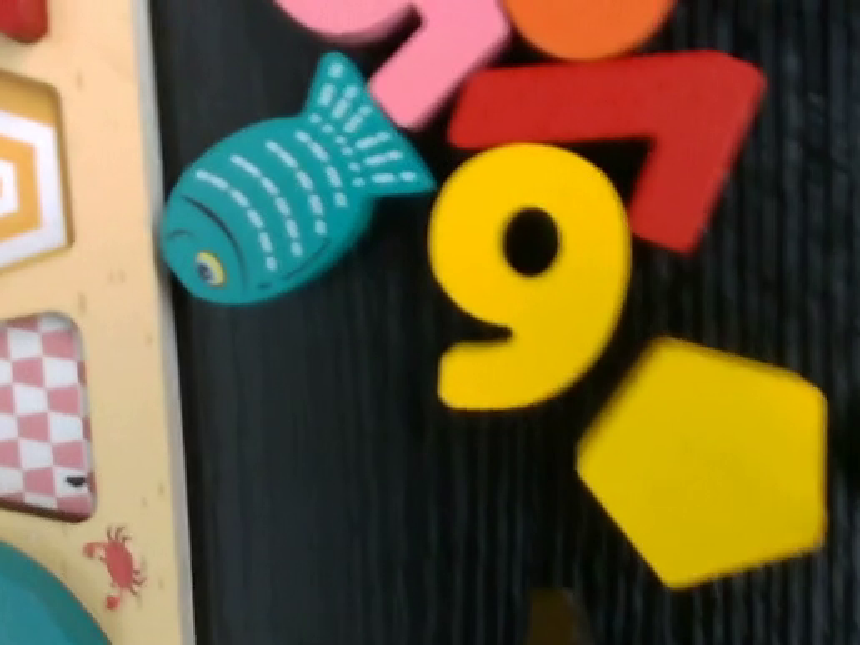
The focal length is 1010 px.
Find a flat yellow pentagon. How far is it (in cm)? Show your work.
Location: (709, 457)
Endpoints: (577, 464), (825, 464)
Size in pixels = 825 - 577 = 248 px
Physical size ≈ 3.4 cm
Depth = focal length × physical size / size in pixels = 1010 × 3.4 / 248 = 13.8 cm
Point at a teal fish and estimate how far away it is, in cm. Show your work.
Location: (280, 202)
Endpoints: (177, 276), (385, 117)
Size in pixels = √((385 - 177)² + (276 - 117)²) = 262 px
Physical size ≈ 3.8 cm
Depth = focal length × physical size / size in pixels = 1010 × 3.8 / 262 = 14.6 cm
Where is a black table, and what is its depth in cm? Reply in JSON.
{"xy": [359, 549], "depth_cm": 16.5}
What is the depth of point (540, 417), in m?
0.16
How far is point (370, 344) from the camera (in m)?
0.16
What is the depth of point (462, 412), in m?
0.16
